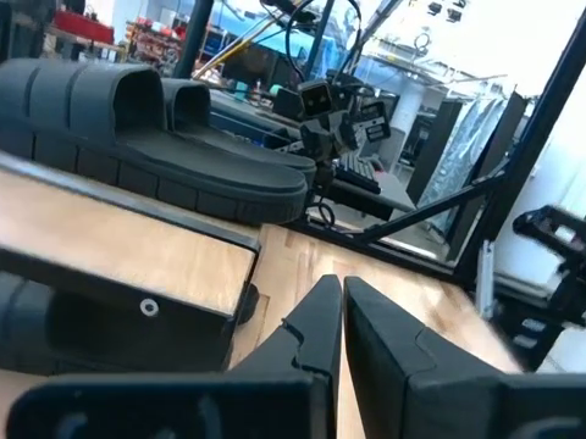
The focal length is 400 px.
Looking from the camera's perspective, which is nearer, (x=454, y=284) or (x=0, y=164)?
(x=0, y=164)

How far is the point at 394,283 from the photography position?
65.2 centimetres

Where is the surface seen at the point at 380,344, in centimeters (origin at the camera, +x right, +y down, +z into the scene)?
(1.5, 2.2, 6.8)

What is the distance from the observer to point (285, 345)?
2.58 inches

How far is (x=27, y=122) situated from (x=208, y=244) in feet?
0.467

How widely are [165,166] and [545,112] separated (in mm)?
598

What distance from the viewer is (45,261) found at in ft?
0.539

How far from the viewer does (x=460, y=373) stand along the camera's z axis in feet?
0.184

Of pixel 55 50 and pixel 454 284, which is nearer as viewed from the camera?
pixel 454 284

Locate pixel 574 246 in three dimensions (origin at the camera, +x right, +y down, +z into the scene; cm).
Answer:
(52.2, 5.1, 70.9)

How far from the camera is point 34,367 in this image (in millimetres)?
274

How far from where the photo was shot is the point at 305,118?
1.918 ft

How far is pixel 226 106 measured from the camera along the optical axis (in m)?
1.043

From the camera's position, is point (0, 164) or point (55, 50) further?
point (55, 50)

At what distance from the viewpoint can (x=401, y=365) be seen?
0.197ft

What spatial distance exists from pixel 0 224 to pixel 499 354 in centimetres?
58.7

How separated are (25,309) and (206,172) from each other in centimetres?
15.5
